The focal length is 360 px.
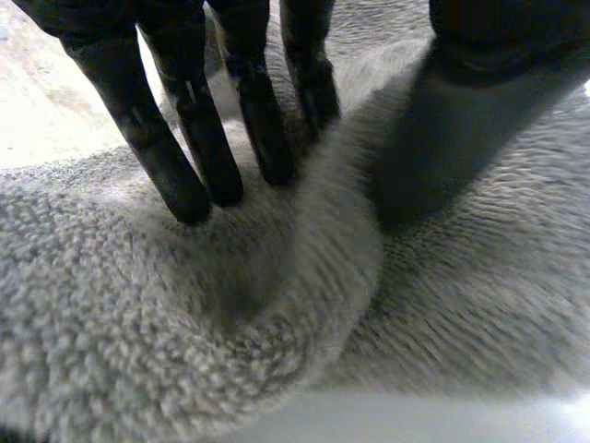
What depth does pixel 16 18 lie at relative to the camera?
0.51 m

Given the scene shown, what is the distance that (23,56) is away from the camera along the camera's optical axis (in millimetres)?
523

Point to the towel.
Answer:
(138, 351)

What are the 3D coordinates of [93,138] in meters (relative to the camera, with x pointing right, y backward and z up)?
(-0.337, -0.598, 0.143)

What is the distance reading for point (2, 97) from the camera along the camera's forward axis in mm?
517

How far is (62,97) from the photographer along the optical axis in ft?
1.84

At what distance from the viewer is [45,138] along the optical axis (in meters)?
0.56

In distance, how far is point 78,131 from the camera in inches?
22.93

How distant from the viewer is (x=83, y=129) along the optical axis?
1.922ft

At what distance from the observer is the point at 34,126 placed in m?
0.55
